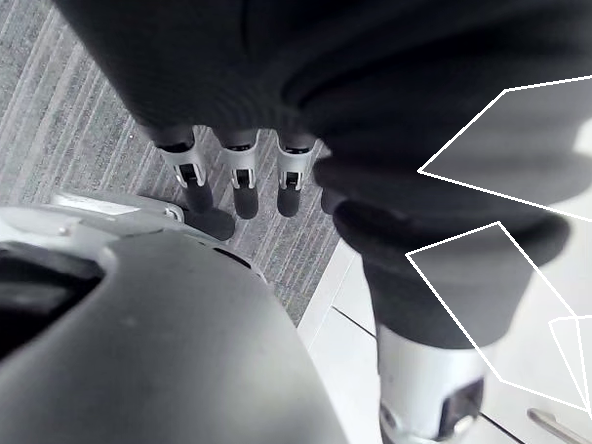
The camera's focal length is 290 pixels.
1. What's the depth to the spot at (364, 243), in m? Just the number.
0.065
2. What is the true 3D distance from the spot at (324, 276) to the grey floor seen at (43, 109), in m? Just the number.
0.554
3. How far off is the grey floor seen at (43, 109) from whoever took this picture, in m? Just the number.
0.474
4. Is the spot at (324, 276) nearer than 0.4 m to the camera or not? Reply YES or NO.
NO
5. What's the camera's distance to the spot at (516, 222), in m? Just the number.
0.052
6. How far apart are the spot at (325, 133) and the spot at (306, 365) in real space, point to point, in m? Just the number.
0.125
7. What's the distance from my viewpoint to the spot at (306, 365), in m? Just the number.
0.148
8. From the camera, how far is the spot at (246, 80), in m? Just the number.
0.066
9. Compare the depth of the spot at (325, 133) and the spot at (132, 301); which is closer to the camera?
spot at (325, 133)
